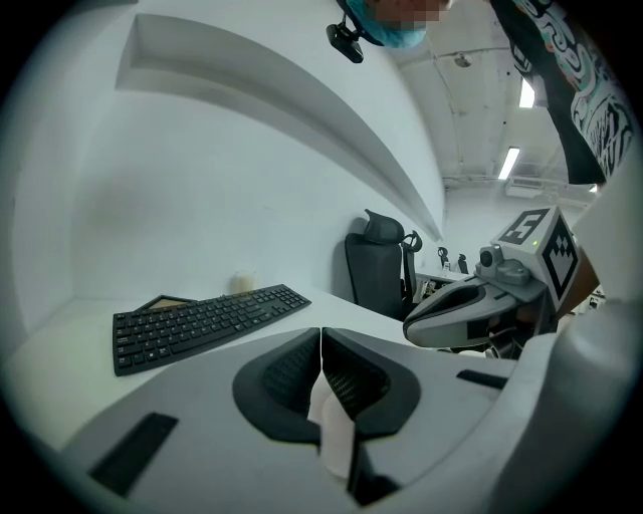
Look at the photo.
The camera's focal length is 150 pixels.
Q1. Can you tell how far the surface at (x=423, y=194) is from the camera? Answer in a sentence.
A1. Along the camera's viewing axis, the surface at (x=423, y=194) is 127.9 cm out.

Q2. Which is farther from the spot the photo was taken from, the surface at (x=307, y=193) or the surface at (x=364, y=189)? Answer in a sentence.
A2. Between the surface at (x=307, y=193) and the surface at (x=364, y=189), the more distant from the lens is the surface at (x=364, y=189).

Q3. Which lies at a shorter distance from the camera: the surface at (x=240, y=338) or the surface at (x=207, y=143)? Answer in a sentence.
A3. Depth-wise, of the surface at (x=240, y=338) and the surface at (x=207, y=143), the nearer is the surface at (x=240, y=338).

Q4. Is the surface at (x=326, y=294) nearer the camera than the surface at (x=413, y=227), or is it the reverse? Answer in a sentence.
A4. Between the surface at (x=326, y=294) and the surface at (x=413, y=227), the one that comes first in depth is the surface at (x=326, y=294).

Q5. Report the point-to-point distance between the surface at (x=423, y=194) and the surface at (x=207, y=143). Answer in a sentence.
A5. The distance from the surface at (x=423, y=194) to the surface at (x=207, y=143) is 166.5 cm.

Q6. What's the 3D distance the surface at (x=413, y=227) to the surface at (x=326, y=294)? Answer in a sentence.
A6. The direct distance between the surface at (x=413, y=227) and the surface at (x=326, y=294) works out to 158.5 cm.

Q7. The surface at (x=364, y=189) from the surface at (x=240, y=338), distance? Answer in a sentence.
A7. Taking depth into account, the surface at (x=364, y=189) and the surface at (x=240, y=338) are 89.6 cm apart.

